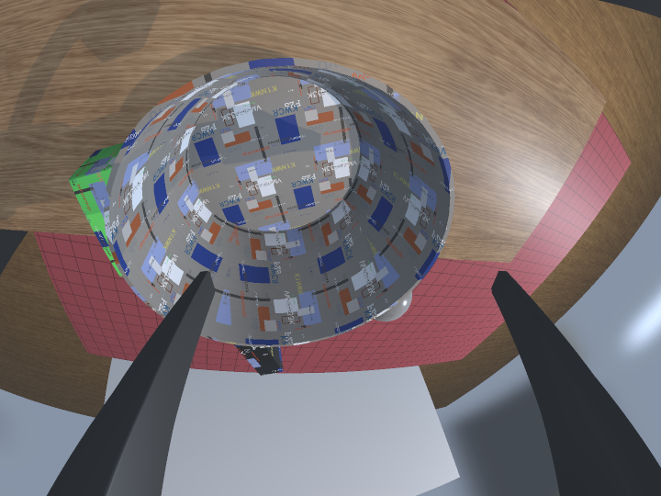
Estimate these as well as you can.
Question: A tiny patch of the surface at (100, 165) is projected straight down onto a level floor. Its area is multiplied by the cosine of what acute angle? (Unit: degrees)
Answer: 89°

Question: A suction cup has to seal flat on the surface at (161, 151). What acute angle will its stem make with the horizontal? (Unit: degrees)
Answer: 12°

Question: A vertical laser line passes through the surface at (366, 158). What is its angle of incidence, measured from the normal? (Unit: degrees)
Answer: 75°

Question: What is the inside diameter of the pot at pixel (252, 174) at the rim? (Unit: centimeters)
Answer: 17 centimeters

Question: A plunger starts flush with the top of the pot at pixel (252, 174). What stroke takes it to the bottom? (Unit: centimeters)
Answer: 10 centimeters

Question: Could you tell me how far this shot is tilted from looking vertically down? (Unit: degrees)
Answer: 44°

